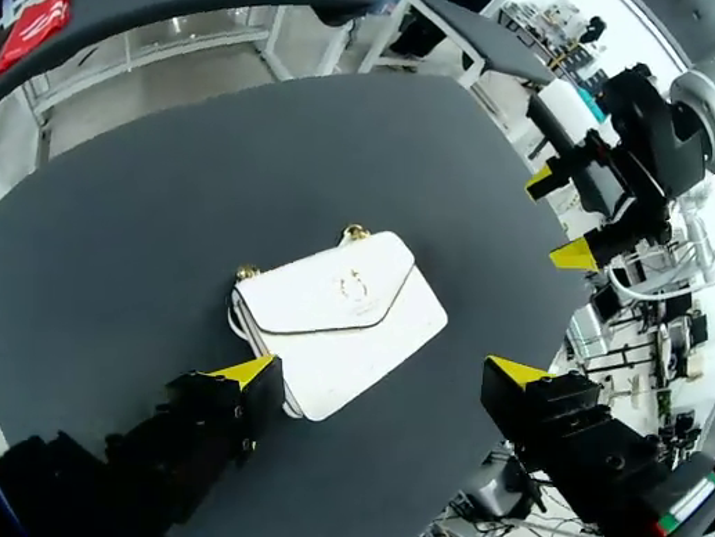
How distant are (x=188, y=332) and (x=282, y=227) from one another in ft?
0.538

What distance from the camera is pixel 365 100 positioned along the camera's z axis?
1.582 feet

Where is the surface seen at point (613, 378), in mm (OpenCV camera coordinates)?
(2522, 1147, 1931)

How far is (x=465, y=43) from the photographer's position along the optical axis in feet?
3.381

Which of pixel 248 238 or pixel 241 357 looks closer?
pixel 241 357

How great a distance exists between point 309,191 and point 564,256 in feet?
1.002

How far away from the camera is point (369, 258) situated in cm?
30.1

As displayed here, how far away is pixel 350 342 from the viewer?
25.3 cm

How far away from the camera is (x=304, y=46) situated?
5.308 feet

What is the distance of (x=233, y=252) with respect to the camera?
0.309 metres

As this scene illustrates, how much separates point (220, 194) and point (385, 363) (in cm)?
26.8

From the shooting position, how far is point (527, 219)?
0.570 meters

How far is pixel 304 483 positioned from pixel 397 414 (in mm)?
140

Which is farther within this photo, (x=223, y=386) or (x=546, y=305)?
(x=546, y=305)

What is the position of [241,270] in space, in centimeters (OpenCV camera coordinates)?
(-12.1, 0.3, 28.8)

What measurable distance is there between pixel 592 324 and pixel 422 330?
195.8 centimetres

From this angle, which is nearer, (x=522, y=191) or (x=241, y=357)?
(x=241, y=357)

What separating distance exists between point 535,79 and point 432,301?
1.900 m

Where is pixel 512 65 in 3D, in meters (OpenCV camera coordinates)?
(0.792, -1.068, 1.104)

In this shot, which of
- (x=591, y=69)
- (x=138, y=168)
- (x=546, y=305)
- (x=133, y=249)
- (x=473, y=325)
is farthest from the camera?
(x=591, y=69)

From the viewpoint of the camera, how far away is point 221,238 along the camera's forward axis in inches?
12.13

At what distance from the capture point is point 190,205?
303 mm

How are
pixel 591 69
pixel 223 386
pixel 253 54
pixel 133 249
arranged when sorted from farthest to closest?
pixel 591 69
pixel 253 54
pixel 133 249
pixel 223 386
